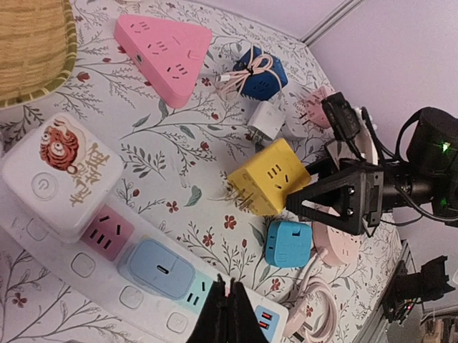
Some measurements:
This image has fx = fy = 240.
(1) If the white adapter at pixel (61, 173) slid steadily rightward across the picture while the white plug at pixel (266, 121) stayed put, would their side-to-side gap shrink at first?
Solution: yes
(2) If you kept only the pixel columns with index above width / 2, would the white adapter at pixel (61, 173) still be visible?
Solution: no
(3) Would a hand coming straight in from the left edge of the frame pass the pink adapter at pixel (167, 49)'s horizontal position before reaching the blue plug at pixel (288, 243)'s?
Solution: yes
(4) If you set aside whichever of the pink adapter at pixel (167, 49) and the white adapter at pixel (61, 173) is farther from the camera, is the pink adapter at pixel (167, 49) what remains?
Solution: no
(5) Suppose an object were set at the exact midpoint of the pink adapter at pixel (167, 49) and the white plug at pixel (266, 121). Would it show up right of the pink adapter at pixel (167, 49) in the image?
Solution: yes
